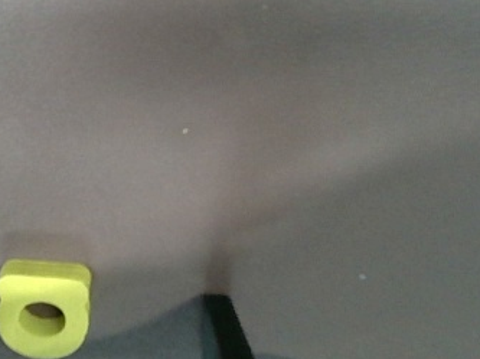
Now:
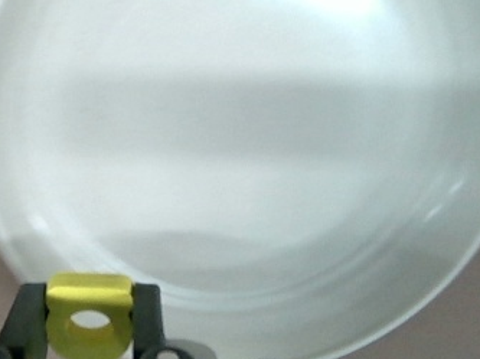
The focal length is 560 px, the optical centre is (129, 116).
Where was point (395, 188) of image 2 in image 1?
out of view
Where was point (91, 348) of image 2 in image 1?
moved
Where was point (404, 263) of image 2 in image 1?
out of view
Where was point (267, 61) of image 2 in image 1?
out of view
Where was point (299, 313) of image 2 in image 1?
out of view
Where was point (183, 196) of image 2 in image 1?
out of view
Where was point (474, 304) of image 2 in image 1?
out of view
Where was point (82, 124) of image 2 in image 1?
out of view
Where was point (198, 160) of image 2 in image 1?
out of view
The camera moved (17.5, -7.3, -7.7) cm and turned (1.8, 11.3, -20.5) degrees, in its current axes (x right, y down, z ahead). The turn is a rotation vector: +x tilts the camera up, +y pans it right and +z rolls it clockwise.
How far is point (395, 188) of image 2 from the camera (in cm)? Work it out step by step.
Match in image 1: out of view, so can't triangulate
Depth ≈ 22.0 cm
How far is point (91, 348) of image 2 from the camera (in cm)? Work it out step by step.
Match in image 1: it moved, so can't triangulate
Depth ≈ 14.7 cm
